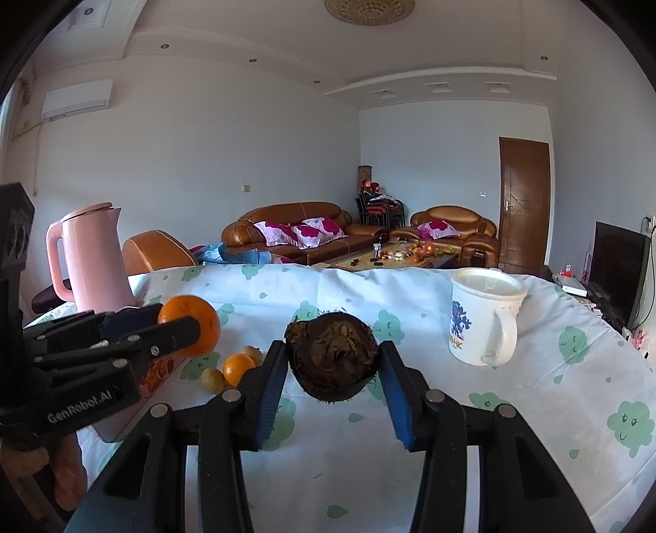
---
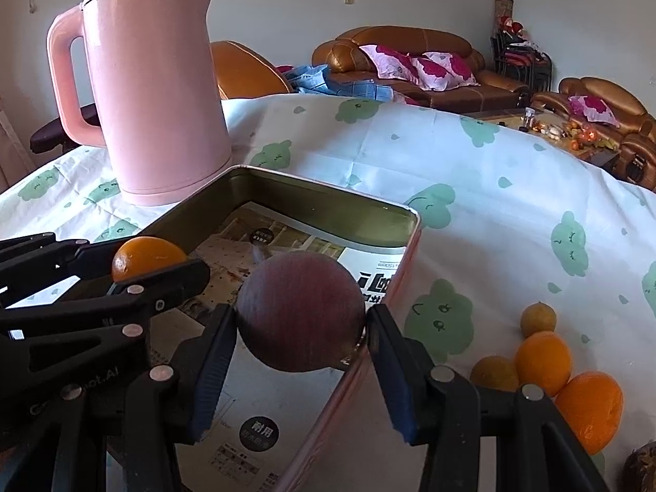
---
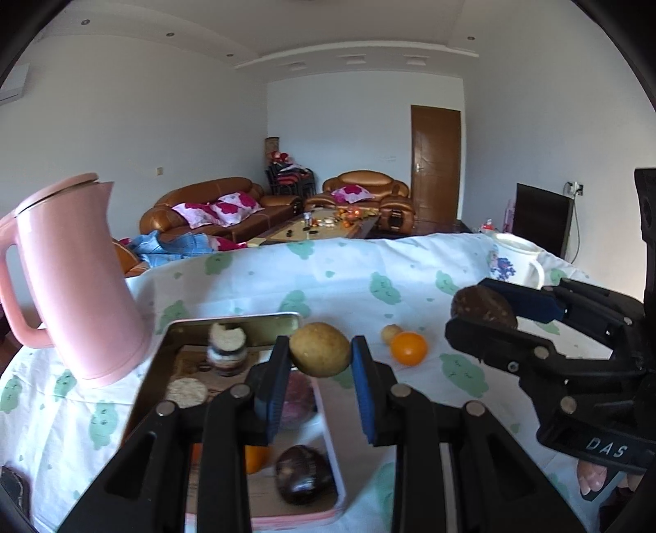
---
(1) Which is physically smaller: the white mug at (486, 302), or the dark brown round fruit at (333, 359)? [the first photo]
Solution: the dark brown round fruit
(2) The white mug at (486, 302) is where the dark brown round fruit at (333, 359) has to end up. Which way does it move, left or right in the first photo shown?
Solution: right
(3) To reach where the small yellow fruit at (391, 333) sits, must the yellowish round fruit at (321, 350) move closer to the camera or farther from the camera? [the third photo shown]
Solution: farther
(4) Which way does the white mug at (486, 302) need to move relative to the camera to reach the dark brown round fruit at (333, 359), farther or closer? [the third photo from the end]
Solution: closer
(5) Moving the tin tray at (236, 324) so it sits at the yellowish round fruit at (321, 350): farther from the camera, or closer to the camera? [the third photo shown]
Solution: closer
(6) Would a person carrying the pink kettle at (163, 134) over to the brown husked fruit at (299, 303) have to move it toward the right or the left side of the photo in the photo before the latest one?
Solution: right
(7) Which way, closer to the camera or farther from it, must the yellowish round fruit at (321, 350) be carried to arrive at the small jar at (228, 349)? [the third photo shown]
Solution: farther
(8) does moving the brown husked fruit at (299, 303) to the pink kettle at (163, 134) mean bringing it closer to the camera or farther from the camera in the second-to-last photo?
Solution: farther
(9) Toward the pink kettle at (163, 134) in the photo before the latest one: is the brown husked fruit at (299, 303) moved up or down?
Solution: up
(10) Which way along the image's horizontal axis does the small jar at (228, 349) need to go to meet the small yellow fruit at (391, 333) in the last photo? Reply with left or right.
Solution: right
